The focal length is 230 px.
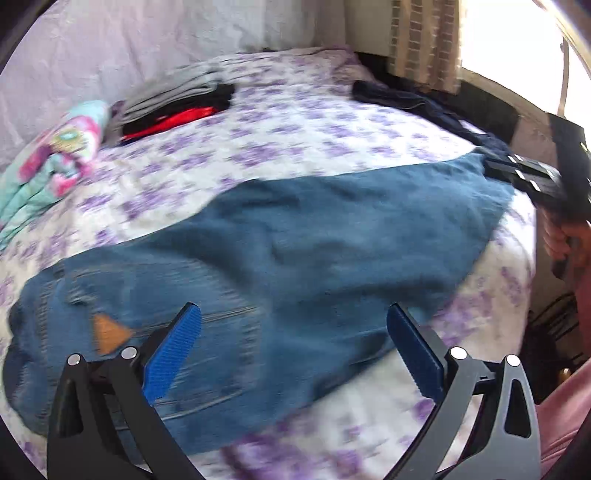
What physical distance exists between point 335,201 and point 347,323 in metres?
0.113

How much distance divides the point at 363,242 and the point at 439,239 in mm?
74

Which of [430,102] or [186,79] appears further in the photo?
[430,102]

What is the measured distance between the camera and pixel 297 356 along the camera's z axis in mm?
111

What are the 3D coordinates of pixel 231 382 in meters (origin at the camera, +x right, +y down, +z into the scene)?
(-0.030, 0.068, 0.094)

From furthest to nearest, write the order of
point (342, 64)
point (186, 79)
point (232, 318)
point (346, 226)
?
1. point (342, 64)
2. point (186, 79)
3. point (346, 226)
4. point (232, 318)

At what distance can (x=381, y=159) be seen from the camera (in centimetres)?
28.4

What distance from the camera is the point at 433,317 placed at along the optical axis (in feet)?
0.448

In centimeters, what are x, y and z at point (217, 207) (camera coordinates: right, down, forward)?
(-6.2, -2.9, 17.7)

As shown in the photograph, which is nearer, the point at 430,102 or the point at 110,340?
the point at 110,340

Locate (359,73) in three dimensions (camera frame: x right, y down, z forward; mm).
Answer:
(256, -660, 676)

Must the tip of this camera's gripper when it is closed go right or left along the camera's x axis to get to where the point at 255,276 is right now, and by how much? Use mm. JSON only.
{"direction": "left", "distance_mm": 25}

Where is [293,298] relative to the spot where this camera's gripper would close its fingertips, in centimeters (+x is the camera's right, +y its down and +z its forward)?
(0.0, -0.1, 0.8)

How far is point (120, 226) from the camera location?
0.196 meters

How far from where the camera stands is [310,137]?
328 millimetres

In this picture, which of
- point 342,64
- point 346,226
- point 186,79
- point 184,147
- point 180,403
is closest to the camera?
point 180,403

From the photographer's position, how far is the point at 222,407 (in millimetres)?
81

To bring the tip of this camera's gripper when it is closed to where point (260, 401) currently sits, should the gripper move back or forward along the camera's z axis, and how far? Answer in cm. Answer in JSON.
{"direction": "back", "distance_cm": 4.3}

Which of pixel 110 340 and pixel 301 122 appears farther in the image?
pixel 301 122

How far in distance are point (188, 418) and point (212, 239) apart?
124 mm

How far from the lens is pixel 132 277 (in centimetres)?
12.9

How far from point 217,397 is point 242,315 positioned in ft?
0.172

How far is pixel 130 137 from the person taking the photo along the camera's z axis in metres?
0.371

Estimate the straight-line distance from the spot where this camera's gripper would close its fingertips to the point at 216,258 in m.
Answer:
0.064

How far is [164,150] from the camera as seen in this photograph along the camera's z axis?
0.321m

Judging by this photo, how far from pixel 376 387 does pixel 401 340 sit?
1.96 inches

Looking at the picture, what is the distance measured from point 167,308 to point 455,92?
3.375 feet
